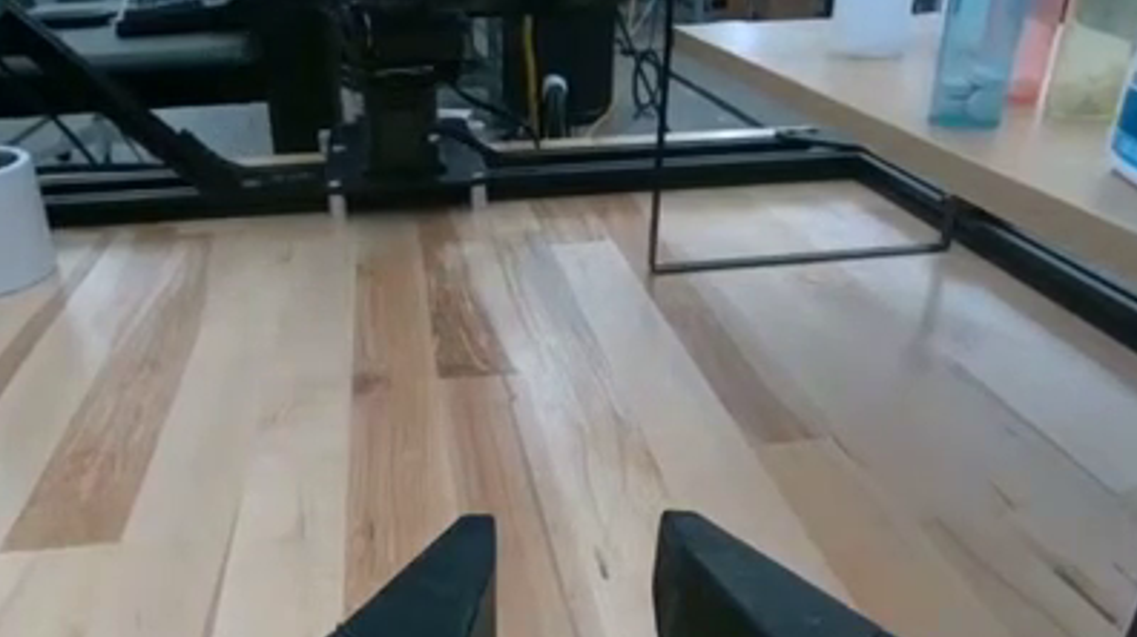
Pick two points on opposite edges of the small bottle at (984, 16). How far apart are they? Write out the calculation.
True size ~ 2.3 cm
Edge pixels: (949, 11), (1023, 22)
Size in pixels = sqrt((1023 - 949)**2 + (22 - 11)**2) = 75 px
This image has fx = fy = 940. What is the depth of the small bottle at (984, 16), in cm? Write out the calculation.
Distance = focal length * true size / size in pixels = 940 * 2.3 / 75 = 28.8 cm
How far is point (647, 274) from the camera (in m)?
0.587
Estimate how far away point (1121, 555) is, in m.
0.339
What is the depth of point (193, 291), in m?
0.590
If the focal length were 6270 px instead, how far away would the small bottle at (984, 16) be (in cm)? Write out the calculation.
Distance = focal length * true size / size in pixels = 6270 * 2.3 / 75 = 192.3 cm
